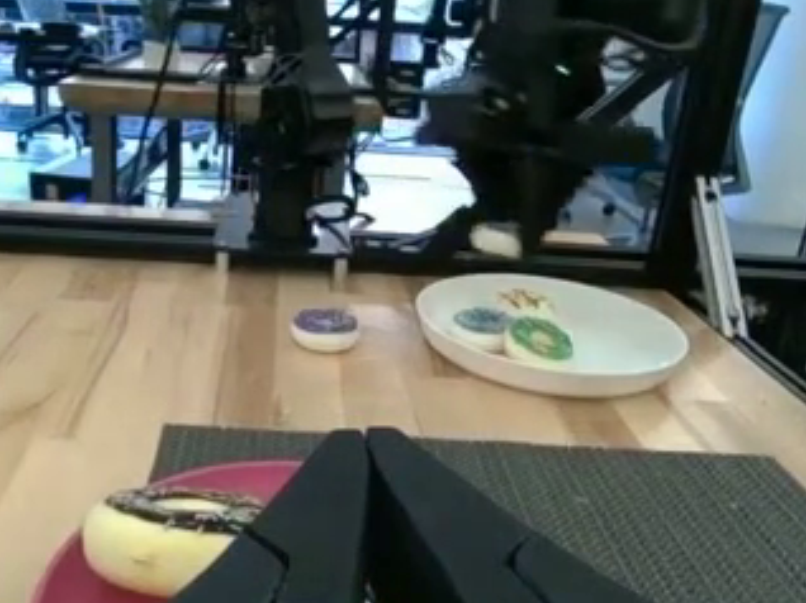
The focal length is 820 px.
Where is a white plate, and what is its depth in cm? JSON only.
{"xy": [629, 343], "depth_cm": 60.6}
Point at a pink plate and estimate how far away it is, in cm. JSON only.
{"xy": [72, 596], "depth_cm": 31.0}
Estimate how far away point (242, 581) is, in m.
0.07
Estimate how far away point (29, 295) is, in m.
0.66
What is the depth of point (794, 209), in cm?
389.7
